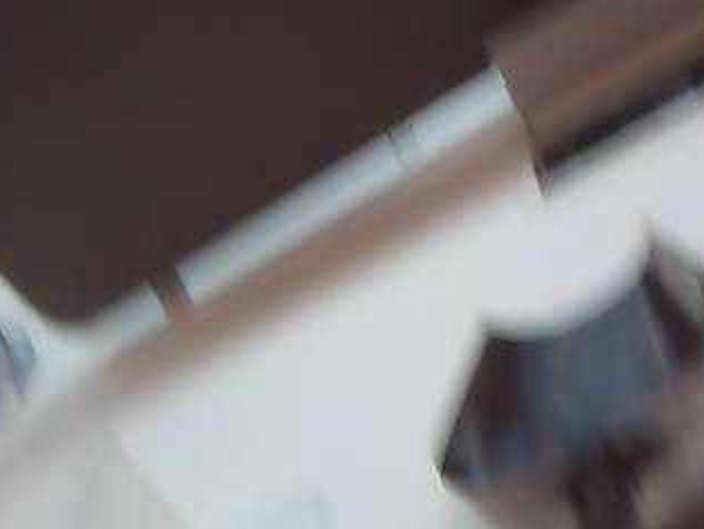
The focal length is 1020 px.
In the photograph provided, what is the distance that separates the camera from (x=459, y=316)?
550 mm

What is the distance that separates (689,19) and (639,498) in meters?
0.387

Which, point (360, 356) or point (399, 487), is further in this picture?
point (360, 356)

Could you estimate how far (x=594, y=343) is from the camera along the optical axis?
0.411 m

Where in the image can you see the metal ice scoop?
(606,410)

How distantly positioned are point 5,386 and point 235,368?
11.94 inches

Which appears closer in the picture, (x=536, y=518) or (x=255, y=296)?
(x=536, y=518)

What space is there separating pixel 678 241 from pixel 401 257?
20.8 centimetres

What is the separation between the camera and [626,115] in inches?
23.84

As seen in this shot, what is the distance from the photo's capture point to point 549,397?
0.396m

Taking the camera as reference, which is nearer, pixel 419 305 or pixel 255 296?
pixel 419 305

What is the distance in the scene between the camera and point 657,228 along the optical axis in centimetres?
49.6

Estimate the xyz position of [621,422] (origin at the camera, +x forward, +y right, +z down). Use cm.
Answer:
(32.0, 8.4, 4.9)

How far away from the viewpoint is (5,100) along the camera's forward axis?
701 millimetres

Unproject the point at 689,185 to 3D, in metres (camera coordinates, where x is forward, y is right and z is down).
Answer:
(0.507, 0.167, -0.039)

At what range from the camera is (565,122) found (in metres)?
0.644

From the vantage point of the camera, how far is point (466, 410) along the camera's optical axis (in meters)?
0.411

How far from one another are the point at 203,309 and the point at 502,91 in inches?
11.25
